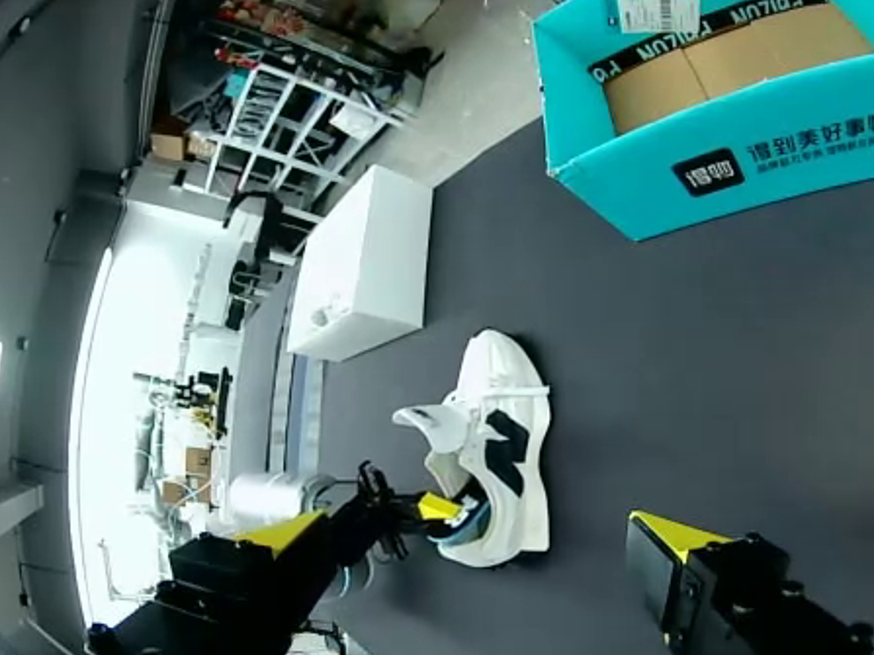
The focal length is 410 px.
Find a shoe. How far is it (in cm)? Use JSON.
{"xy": [483, 435], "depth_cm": 44.2}
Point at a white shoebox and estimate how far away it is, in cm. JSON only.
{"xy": [362, 270], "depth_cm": 64.2}
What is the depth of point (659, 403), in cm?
38.3
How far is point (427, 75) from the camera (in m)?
2.98
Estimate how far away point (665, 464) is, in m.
0.37
